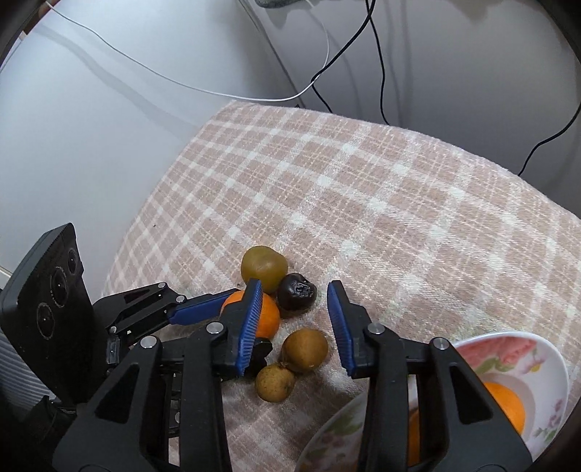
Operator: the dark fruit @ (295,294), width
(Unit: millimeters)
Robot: 25mm.
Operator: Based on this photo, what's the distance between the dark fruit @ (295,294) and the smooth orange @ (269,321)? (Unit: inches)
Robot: 0.9in.
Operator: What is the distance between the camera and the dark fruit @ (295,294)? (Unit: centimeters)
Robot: 13.2cm.
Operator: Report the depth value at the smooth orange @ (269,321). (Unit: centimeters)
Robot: 12.6cm.
